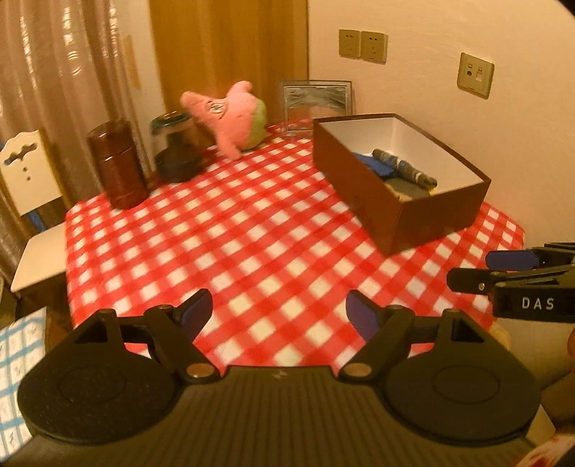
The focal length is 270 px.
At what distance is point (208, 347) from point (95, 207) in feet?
1.622

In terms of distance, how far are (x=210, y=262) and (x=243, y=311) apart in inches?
4.47

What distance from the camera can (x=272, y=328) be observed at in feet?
1.132

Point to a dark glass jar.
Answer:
(176, 147)

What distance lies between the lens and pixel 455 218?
414 mm

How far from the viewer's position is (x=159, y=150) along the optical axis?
0.574 metres

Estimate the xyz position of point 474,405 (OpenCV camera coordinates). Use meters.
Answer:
(0.044, 0.040, 0.038)

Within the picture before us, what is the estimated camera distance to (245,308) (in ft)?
1.209

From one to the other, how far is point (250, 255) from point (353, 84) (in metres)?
0.611

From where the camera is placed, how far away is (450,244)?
42.9 centimetres

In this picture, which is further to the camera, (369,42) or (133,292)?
(369,42)

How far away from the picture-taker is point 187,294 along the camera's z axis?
0.386 metres

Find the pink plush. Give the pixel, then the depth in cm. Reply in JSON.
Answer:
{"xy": [230, 117], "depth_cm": 62.8}

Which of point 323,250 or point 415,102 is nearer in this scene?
point 323,250

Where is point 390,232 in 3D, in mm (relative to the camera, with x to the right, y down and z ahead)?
(169, 6, 385)

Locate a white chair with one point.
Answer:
(29,201)

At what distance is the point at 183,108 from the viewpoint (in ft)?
2.071

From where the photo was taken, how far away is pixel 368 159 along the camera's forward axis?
1.799 feet

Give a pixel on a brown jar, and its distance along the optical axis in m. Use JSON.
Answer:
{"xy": [119, 167], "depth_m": 0.496}

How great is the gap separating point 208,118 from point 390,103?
0.496 metres

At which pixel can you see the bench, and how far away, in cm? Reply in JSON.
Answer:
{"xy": [252, 230], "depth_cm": 48.9}

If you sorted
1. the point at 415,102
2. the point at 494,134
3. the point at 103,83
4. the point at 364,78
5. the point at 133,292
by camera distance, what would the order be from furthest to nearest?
the point at 103,83 → the point at 364,78 → the point at 415,102 → the point at 494,134 → the point at 133,292
